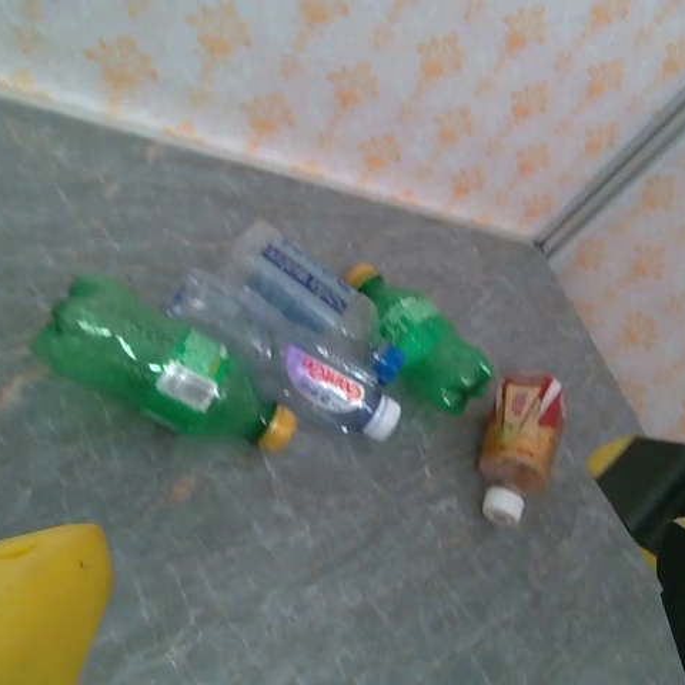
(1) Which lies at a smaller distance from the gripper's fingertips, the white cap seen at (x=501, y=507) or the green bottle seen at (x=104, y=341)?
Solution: green bottle
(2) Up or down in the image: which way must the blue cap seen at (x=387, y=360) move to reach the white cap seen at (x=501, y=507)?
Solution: down
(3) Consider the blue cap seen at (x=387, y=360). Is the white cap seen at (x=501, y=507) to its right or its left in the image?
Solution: right
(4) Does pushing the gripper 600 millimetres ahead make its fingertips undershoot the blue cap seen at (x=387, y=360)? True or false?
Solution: False
